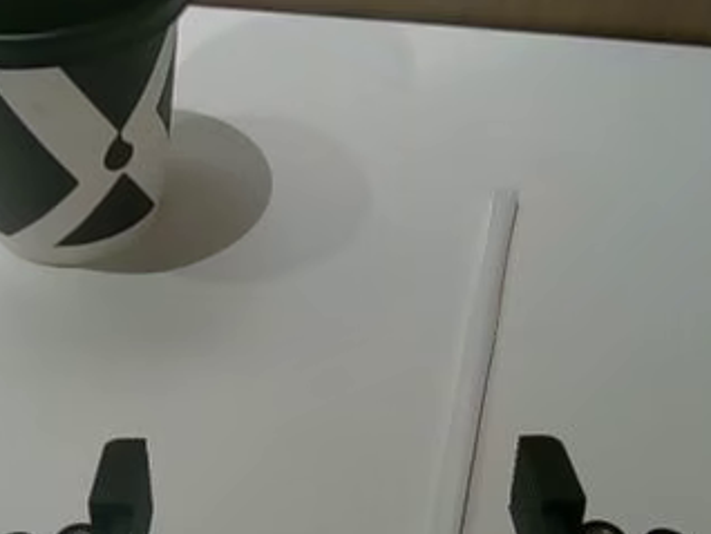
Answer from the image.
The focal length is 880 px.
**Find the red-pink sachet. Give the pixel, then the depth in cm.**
There isn't a red-pink sachet in this view.

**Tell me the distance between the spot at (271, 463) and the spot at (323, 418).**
2.2 cm

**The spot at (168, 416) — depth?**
25.8 cm

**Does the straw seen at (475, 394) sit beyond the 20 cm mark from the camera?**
yep

